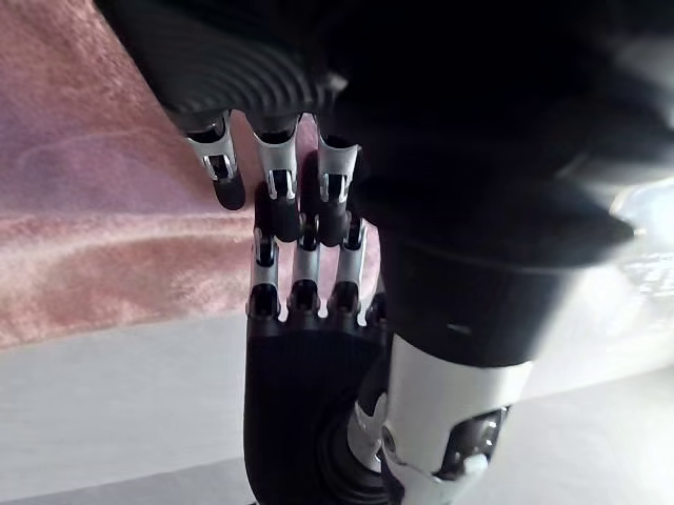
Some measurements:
- est. distance the spot at 23,400 to the spot at 256,482 (inches): 15.2
- sensor-to-spot at 119,105 distance (inches): 5.5
- the spot at 470,372 observed depth (inches): 2.6
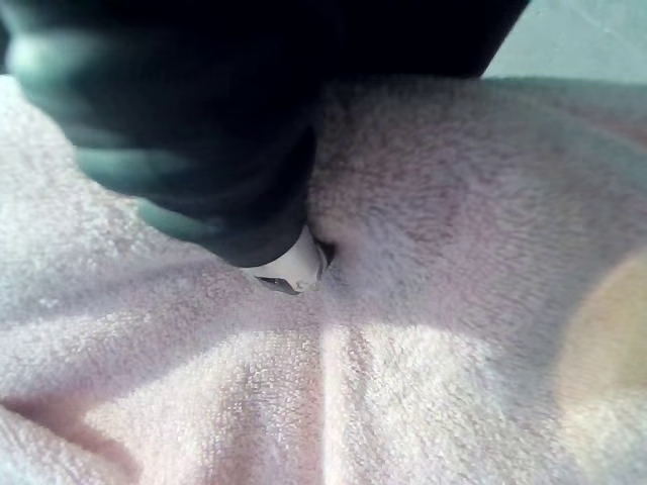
- est. distance the spot at 20,296 to the spot at 334,267 (inches): 4.0
- sensor-to-spot at 601,248 distance (inches): 4.1
- the spot at 80,206 observed depth (inches): 3.7
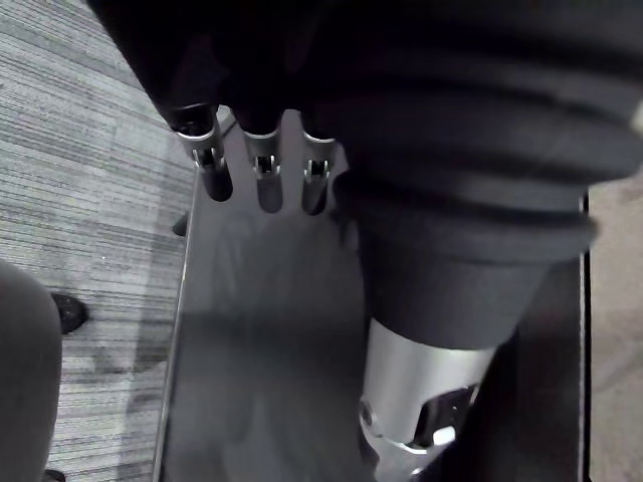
- est. distance the spot at 425,382 to the spot at 21,342 (inches): 6.9
- sensor-to-spot at 567,406 distance (inches): 2.7
- the spot at 425,382 observed depth (inches): 2.8
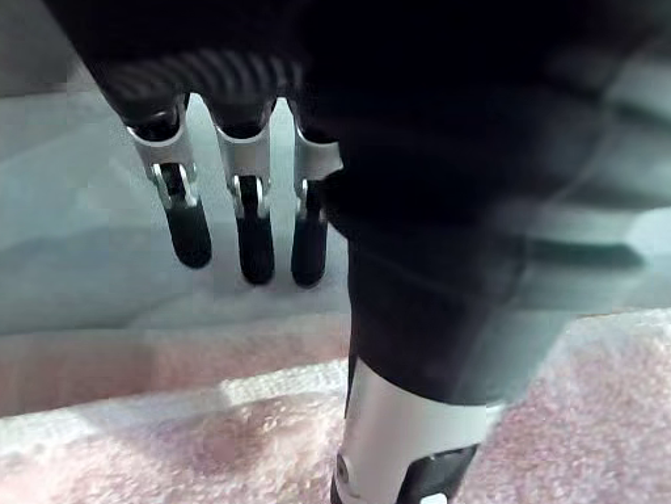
- est. distance the spot at 658,494 to the spot at 615,114 (inches): 5.8
- sensor-to-spot at 168,466 distance (inches): 4.2
- the spot at 658,494 observed depth (inches): 5.0
